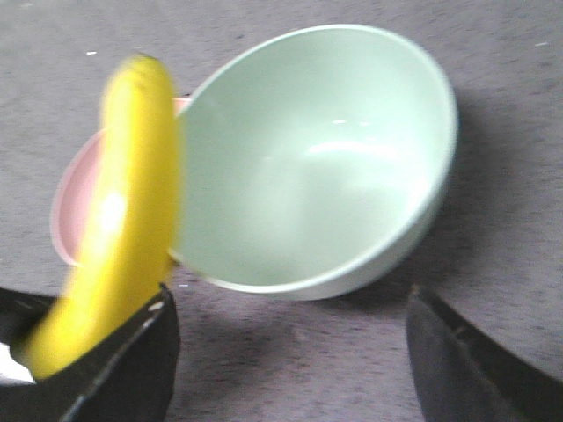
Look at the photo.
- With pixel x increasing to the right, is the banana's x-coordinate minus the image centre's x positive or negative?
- negative
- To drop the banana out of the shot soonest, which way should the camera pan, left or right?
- right
